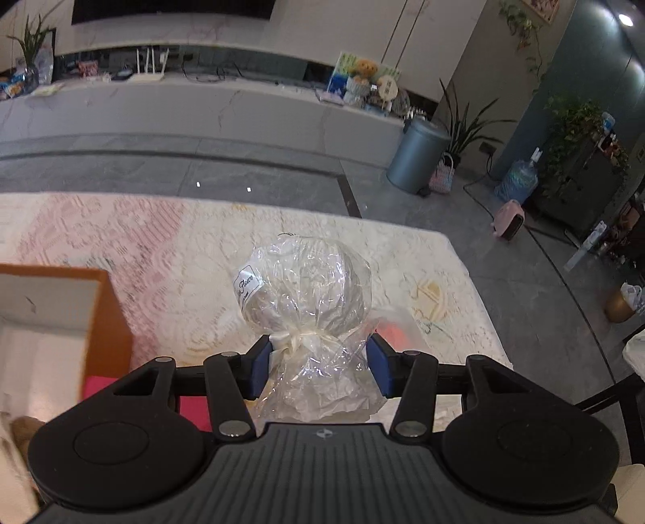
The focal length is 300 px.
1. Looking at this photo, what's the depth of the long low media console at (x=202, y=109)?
132.3 centimeters.
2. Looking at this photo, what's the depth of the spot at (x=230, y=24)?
118.0 centimeters.
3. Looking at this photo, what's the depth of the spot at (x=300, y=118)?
146.8 centimeters.
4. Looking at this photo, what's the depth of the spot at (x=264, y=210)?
50.7 centimeters.
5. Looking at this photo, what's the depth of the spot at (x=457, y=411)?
34.5 centimeters.
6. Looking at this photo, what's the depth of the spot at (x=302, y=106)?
142.0 centimeters.
